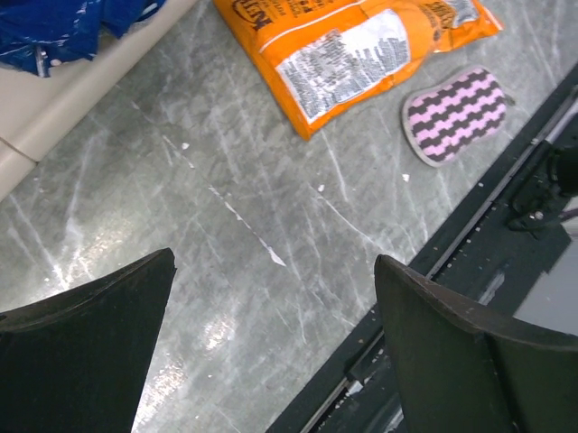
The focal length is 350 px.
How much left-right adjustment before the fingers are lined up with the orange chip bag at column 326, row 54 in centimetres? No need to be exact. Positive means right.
4
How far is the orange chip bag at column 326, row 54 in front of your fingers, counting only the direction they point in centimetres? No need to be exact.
27
